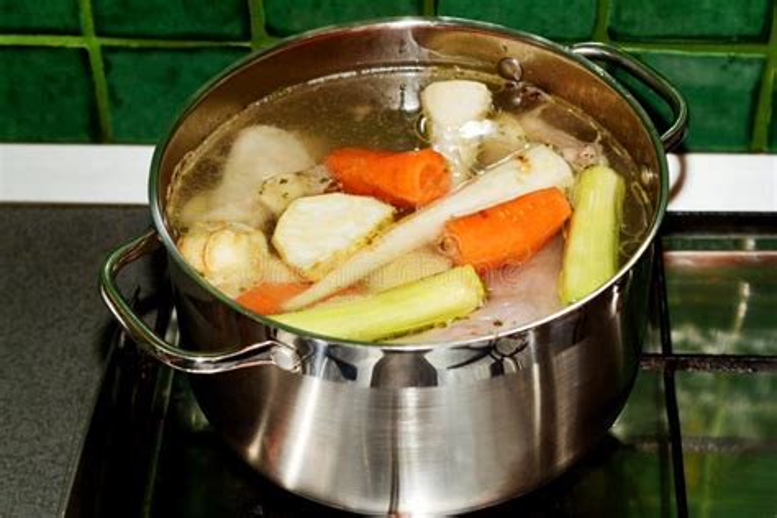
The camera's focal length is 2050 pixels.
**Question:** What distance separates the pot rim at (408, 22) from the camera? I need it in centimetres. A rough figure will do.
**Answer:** Roughly 100 cm from the viewpoint.

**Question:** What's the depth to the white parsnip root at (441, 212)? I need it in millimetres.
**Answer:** Around 949 mm.

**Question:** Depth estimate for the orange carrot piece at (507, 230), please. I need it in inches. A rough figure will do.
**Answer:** 37 in or so.

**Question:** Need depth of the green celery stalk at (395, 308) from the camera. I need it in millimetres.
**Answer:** Roughly 893 mm from the viewpoint.

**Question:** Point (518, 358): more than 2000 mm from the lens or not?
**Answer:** No.

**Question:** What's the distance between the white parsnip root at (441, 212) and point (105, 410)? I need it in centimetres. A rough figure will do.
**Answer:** ~18 cm

